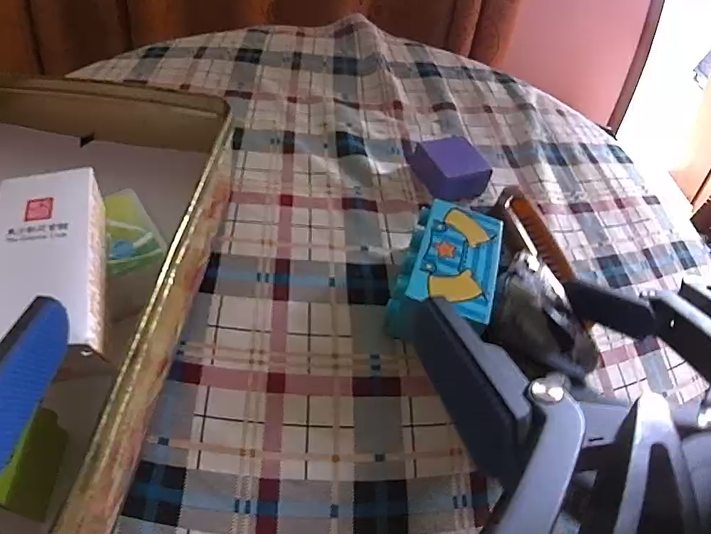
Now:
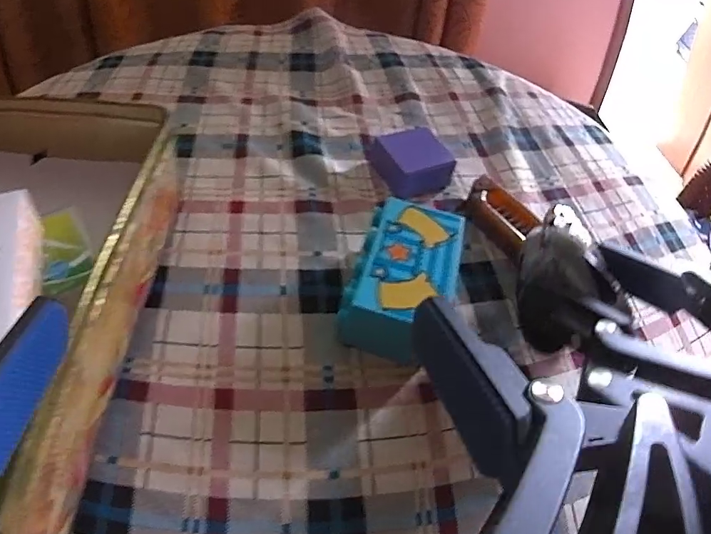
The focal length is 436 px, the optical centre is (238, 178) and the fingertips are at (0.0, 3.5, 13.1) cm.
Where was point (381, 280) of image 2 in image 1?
[430, 274]
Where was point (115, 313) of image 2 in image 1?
[177, 295]
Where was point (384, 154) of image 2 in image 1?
[426, 159]
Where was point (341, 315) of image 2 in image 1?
[391, 306]
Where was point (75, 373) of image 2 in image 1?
[146, 351]
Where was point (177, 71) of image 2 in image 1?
[223, 66]
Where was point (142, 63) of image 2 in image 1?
[188, 55]
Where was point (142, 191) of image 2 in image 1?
[208, 178]
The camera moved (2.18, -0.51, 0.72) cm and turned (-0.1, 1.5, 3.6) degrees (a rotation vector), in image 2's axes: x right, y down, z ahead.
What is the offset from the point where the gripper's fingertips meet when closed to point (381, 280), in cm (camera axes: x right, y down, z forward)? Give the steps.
In image 1: (430, 274)
Lens distortion: too large to triangulate
Depth by eye ≈ 16.0 cm
Right of the camera ≈ 5.6 cm
Down from the camera ≈ 3.9 cm
From the fingertips = (right, down, depth) − fingertips = (5.6, 3.9, 16.0) − (0.0, 3.5, 13.1) = (5.6, 0.4, 2.9) cm
Would the fingertips close on that exact spot? no
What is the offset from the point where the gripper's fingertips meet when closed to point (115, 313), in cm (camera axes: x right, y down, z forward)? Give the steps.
In image 1: (177, 295)
Lens distortion: too large to triangulate
Depth by eye ≈ 15.3 cm
Right of the camera ≈ -4.6 cm
Down from the camera ≈ 5.0 cm
From the fingertips = (right, down, depth) − fingertips = (-4.6, 5.0, 15.3) − (0.0, 3.5, 13.1) = (-4.6, 1.5, 2.2) cm
Would the fingertips close on that exact spot? no
